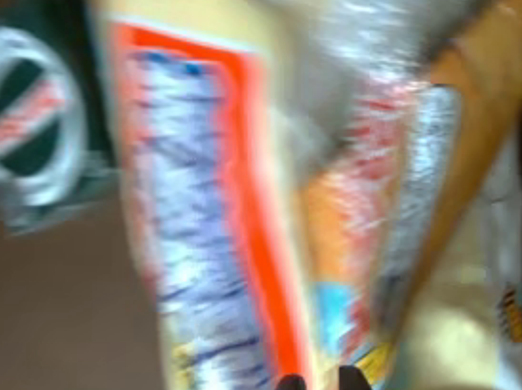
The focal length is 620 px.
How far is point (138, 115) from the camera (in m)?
0.112
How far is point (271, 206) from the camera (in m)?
0.106
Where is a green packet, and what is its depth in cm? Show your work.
Location: (27, 90)
Endpoints: (6, 6), (57, 219)
Span in the image = sqrt((57 - 6)**2 + (219 - 6)**2) = 219 px
Actual span ~ 6.5 cm
Distance = focal length * actual span / span in the image = 620 * 6.5 / 219 = 18.4 cm
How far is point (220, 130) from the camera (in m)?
0.105
